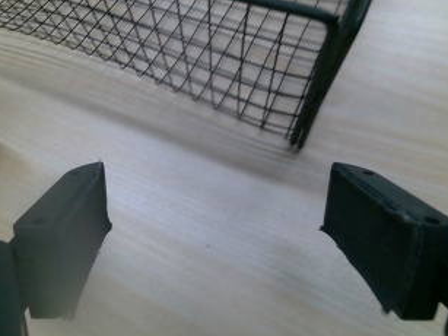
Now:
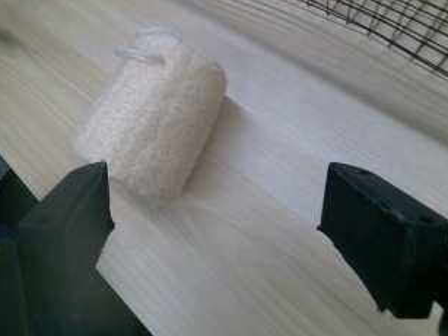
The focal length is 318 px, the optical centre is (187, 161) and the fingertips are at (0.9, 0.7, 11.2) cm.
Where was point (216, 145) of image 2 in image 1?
out of view
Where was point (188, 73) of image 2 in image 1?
out of view
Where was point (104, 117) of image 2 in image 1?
out of view
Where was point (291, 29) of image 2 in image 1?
[55, 69]
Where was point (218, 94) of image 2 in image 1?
out of view
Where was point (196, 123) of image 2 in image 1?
out of view
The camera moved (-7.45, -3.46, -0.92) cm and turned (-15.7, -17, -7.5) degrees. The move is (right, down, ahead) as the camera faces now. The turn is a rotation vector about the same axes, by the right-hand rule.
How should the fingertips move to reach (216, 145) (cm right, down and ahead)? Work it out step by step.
Match in image 1: out of view, so can't triangulate
Depth by eye ≈ 19.9 cm
Right of the camera = (x - centre x) · depth / focal length = (216 - 187) · 19.9 / 318 = 1.8 cm
Down from the camera = (y - centre y) · depth / focal length = (145 - 161) · 19.9 / 318 = -1.0 cm
From the fingertips = (right, down, depth) - fingertips = (1.8, -1.0, 19.9) - (0.9, 0.7, 11.2) = (0.9, -1.7, 8.7) cm
If I closed now, would that point be between the fingertips? no
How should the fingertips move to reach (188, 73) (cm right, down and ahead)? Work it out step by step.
Match in image 1: out of view, so can't triangulate
Depth by eye ≈ 15.8 cm
Right of the camera = (x - centre x) · depth / focal length = (188 - 187) · 15.8 / 318 = 0.0 cm
Down from the camera = (y - centre y) · depth / focal length = (73 - 161) · 15.8 / 318 = -4.4 cm
From the fingertips = (right, down, depth) - fingertips = (0.0, -4.4, 15.8) - (0.9, 0.7, 11.2) = (-0.9, -5.1, 4.6) cm
If I closed now, would that point be between the fingertips? no
